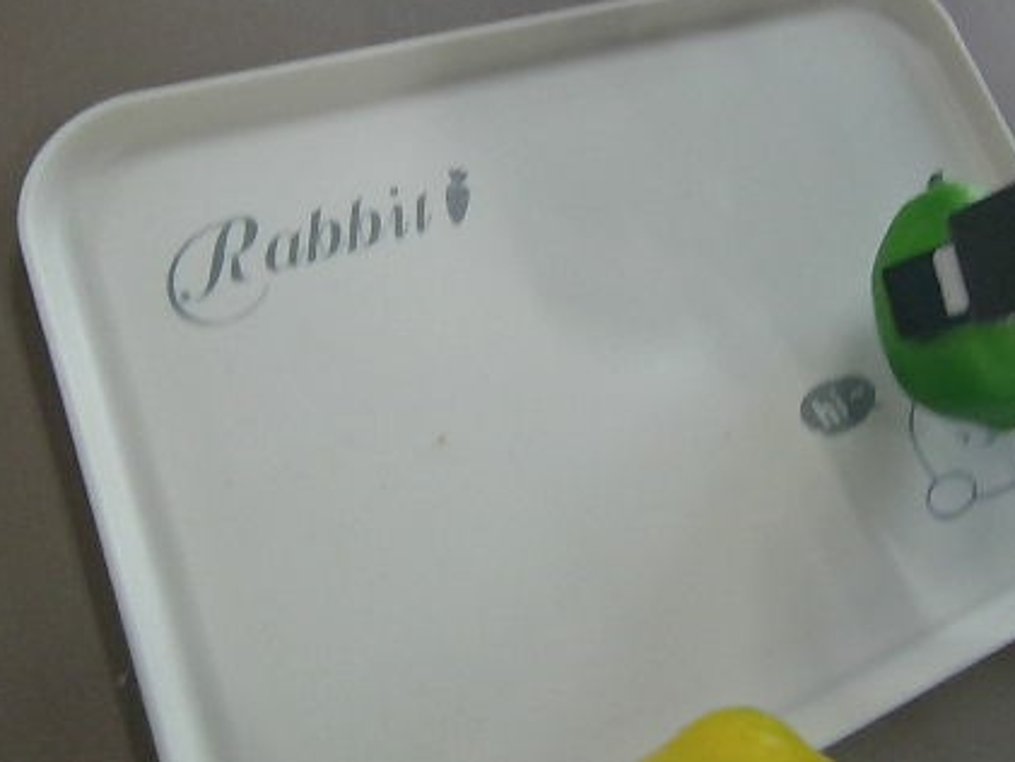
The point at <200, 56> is 0.0 centimetres above the table.
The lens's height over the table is 29.9 centimetres.
